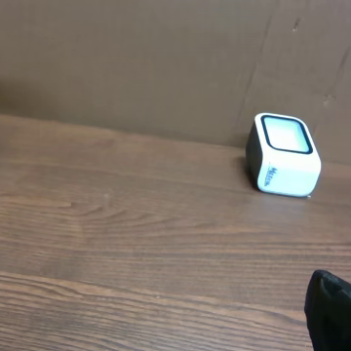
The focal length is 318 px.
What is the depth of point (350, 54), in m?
0.536
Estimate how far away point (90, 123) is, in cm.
63.8
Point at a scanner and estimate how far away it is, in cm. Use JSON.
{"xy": [285, 154], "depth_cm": 47.1}
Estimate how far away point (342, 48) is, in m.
0.533
